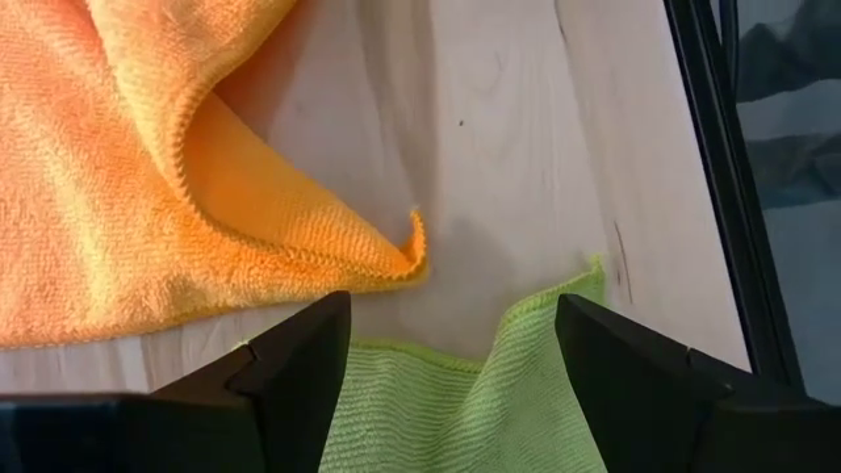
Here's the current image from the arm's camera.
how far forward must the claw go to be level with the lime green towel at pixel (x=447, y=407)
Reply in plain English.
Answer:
The forward offset of the lime green towel at pixel (x=447, y=407) from the gripper's fingertips along the gripper's pointing direction is 2.5 cm.
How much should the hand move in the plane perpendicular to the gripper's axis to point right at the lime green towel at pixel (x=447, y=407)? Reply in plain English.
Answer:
Before approaching the lime green towel at pixel (x=447, y=407), the arm must first move 0.2 cm left and 5.2 cm down.
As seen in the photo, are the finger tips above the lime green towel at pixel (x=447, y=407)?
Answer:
Yes.
